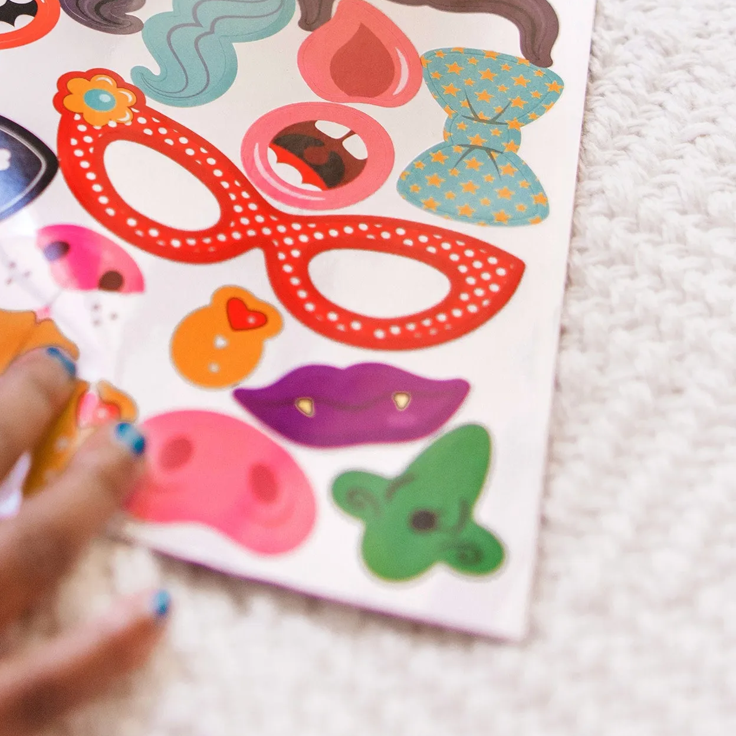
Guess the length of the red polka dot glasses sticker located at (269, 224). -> 9.4 cm
